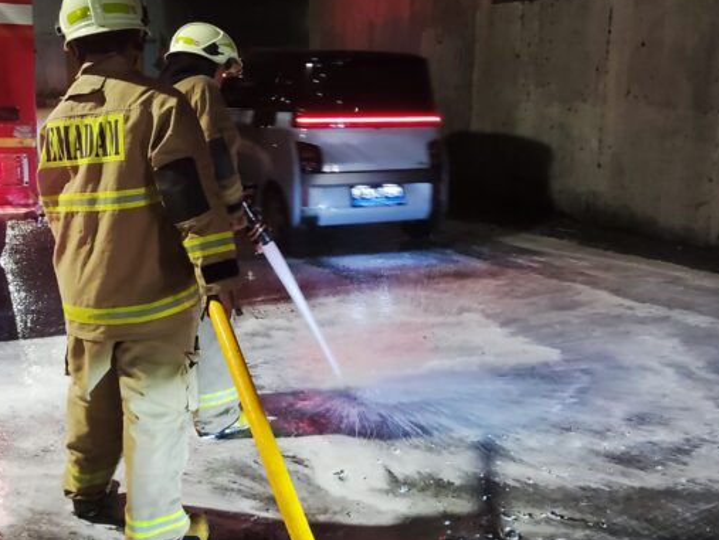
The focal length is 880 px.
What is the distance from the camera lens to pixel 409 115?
8459 mm

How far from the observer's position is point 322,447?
4116 mm

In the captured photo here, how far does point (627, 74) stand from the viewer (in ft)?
29.6

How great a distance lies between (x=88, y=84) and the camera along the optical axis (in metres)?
2.87

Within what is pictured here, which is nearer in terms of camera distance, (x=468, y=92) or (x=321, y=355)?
(x=321, y=355)

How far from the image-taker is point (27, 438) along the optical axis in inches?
161

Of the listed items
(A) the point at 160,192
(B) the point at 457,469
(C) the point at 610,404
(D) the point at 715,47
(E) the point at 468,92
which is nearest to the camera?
(A) the point at 160,192

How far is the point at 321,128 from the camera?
7.97 metres

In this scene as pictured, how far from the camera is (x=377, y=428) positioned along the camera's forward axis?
14.2 ft

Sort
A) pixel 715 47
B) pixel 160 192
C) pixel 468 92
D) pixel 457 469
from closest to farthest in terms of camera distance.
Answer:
pixel 160 192
pixel 457 469
pixel 715 47
pixel 468 92

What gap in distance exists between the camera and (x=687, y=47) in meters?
8.34

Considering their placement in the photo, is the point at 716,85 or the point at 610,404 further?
the point at 716,85

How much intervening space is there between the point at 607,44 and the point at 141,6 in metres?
7.17

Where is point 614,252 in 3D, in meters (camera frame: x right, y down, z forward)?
(2.54, -0.17, 8.85)

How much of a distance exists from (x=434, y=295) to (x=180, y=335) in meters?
4.21

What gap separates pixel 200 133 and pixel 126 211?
1.15 feet

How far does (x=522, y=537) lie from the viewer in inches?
133

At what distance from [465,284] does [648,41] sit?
3337 mm

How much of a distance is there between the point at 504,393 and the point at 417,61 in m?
4.79

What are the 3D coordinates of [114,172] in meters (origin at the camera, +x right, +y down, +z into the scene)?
(-0.80, -0.32, 2.82)

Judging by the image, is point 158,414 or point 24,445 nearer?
point 158,414

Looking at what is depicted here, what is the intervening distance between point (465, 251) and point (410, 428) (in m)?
4.76

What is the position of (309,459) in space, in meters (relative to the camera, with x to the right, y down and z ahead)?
(-0.22, 0.85, 3.98)
